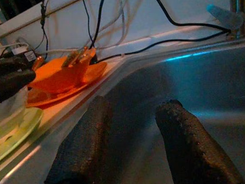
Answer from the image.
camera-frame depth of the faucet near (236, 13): 31 centimetres.
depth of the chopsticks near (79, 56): 32 centimetres.
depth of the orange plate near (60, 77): 35 centimetres.
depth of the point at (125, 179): 32 centimetres.
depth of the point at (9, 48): 72 centimetres.
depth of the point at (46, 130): 25 centimetres.
